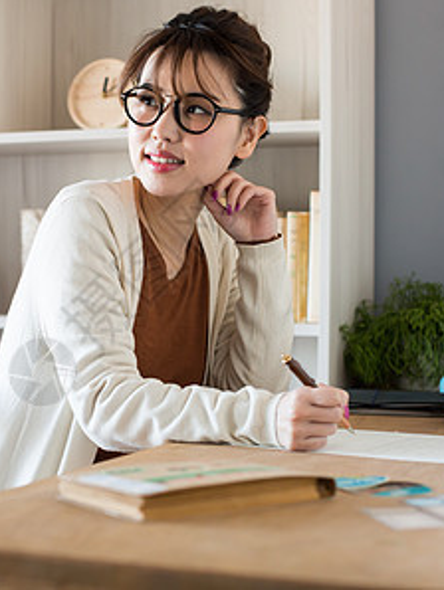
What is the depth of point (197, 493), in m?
0.907
